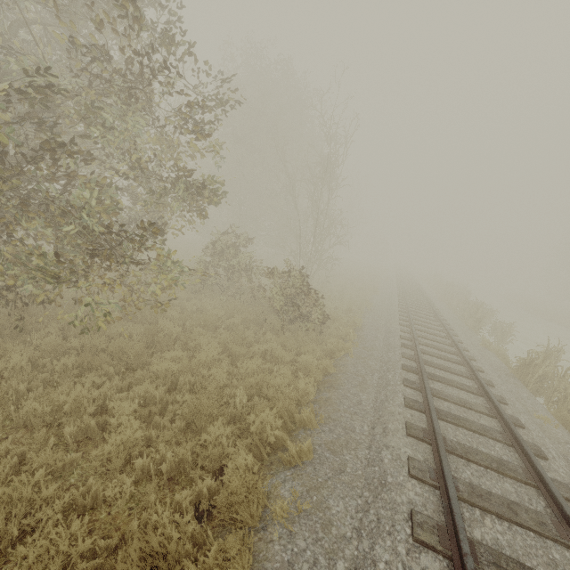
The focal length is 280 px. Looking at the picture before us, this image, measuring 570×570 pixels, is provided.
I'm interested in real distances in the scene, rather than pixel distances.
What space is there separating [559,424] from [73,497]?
32.8 feet

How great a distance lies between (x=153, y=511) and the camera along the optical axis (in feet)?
11.2

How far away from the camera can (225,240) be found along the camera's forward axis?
39.1ft

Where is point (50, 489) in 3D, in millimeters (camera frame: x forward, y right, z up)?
(3135, -2581, -2248)

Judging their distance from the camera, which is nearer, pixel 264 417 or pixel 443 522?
pixel 443 522

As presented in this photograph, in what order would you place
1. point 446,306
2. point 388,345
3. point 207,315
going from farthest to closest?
point 446,306 → point 388,345 → point 207,315

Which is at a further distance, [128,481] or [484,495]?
[484,495]

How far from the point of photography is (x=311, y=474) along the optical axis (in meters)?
4.04

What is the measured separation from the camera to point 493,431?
5.68m

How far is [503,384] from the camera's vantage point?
28.7ft

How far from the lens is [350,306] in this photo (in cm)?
1488

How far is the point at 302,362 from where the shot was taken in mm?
7801

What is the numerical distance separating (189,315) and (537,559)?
28.4ft

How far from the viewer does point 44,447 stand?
13.1ft

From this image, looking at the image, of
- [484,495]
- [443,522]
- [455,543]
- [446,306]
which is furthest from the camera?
[446,306]

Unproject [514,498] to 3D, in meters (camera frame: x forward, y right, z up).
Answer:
(4.16, 3.35, -3.11)

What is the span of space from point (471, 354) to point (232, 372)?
901cm

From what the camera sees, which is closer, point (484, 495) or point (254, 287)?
point (484, 495)

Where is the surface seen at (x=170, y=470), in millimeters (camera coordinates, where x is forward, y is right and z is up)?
(4117, -1653, -2683)

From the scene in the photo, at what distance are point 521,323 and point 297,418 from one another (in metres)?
28.9

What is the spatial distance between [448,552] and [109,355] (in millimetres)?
6668

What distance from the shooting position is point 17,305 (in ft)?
21.0
